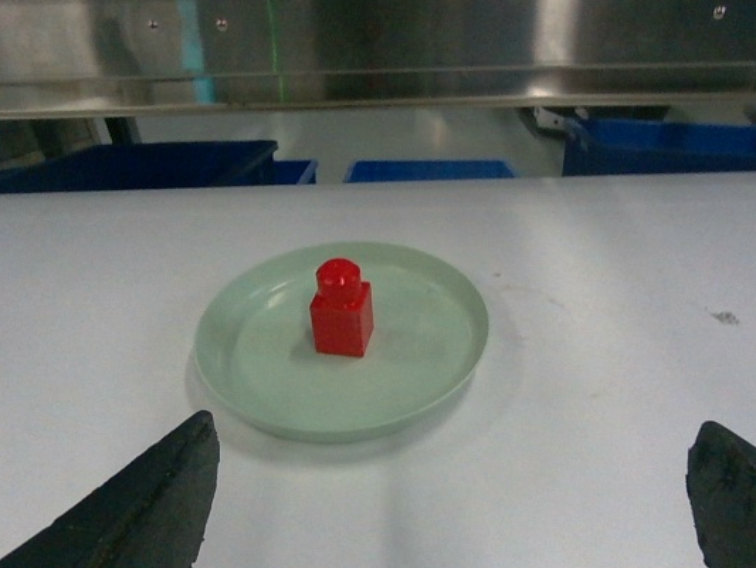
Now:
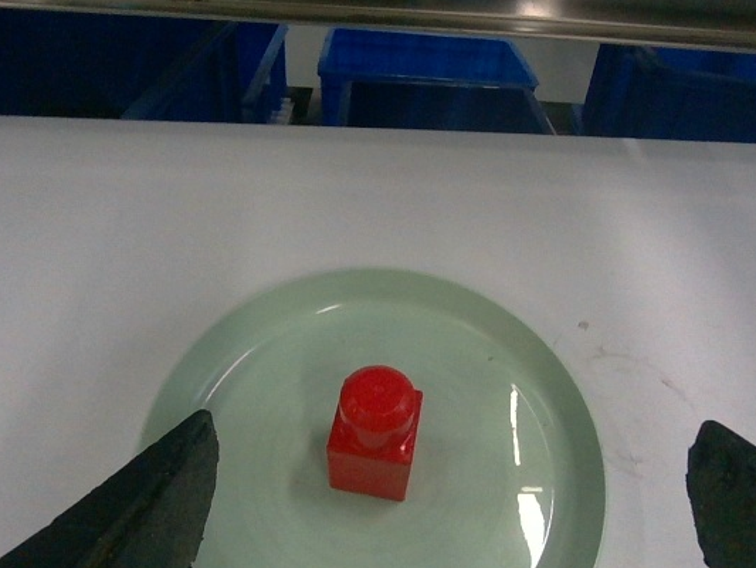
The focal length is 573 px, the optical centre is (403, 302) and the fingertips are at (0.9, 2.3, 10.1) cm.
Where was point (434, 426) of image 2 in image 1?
[387, 323]
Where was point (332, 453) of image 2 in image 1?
[312, 312]
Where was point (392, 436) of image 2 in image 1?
[348, 295]
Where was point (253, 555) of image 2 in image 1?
[266, 384]
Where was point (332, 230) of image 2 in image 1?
[330, 235]
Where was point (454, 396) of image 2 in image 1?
[401, 309]
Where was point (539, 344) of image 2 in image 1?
[457, 274]
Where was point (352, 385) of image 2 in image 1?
[323, 270]
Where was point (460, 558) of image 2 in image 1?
[394, 381]
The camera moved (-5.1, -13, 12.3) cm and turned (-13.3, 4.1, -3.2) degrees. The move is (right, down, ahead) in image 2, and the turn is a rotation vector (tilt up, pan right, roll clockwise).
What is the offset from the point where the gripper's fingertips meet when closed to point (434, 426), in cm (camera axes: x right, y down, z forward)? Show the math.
Match in image 1: (387, 323)
Lens distortion: small
Corrected for the turn = (387, 323) rotated by (13.3, -4.1, 3.2) degrees = (348, 186)
Disparity in y = 186 - 426 = -240 px
Pixels from centre = 186 - 302 = -116 px
Depth = (focal length × move down - pixels from centre × move ahead) / disparity = (573 × (-13) - (-116) × 12.3) / (-240) = (-7449 - (-1426.8)) / (-240) = -6022.2 / (-240) = 25.1 cm
Right of the camera = (x - centre x) × depth / focal length = (434 - 403) × 25.1 / 573 = 1.4 cm
Down from the camera = (y - centre y) × depth / focal length = (426 - 302) × 25.1 / 573 = 5.4 cm
Offset = (right, down, depth) - fingertips = (1.4, 5.4, 25.1) - (0.9, 2.3, 10.1) = (0.5, 3.1, 15.0) cm
Between the fingers? no
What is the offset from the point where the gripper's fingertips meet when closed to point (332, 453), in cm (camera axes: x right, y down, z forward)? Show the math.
Match in image 1: (312, 312)
Lens distortion: small
Corrected for the turn = (312, 312) rotated by (13.3, -4.1, 3.2) degrees = (270, 170)
Disparity in y = 170 - 453 = -283 px
Pixels from centre = 170 - 302 = -132 px
Depth = (focal length × move down - pixels from centre × move ahead) / disparity = (573 × (-13) - (-132) × 12.3) / (-283) = (-7449 - (-1623.6)) / (-283) = -5825.4 / (-283) = 20.6 cm
Right of the camera = (x - centre x) × depth / focal length = (332 - 403) × 20.6 / 573 = -2.6 cm
Down from the camera = (y - centre y) × depth / focal length = (453 - 302) × 20.6 / 573 = 5.4 cm
Offset = (right, down, depth) - fingertips = (-2.6, 5.4, 20.6) - (0.9, 2.3, 10.1) = (-3.5, 3.1, 10.5) cm
Between the fingers? no
